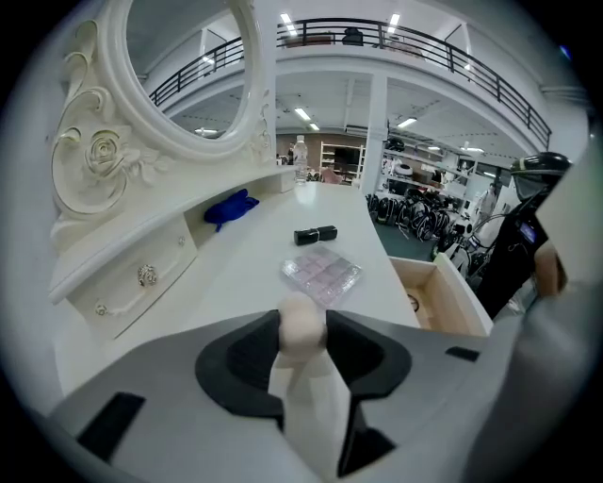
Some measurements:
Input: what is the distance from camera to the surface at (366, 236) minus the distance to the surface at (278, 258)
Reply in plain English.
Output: 6.2 centimetres farther.
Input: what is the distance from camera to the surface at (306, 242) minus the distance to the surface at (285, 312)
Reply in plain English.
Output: 12.5 centimetres farther.
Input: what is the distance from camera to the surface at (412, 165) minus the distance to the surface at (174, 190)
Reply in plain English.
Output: 186.2 centimetres farther.
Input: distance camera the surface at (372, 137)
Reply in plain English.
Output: Maybe 186.0 centimetres.
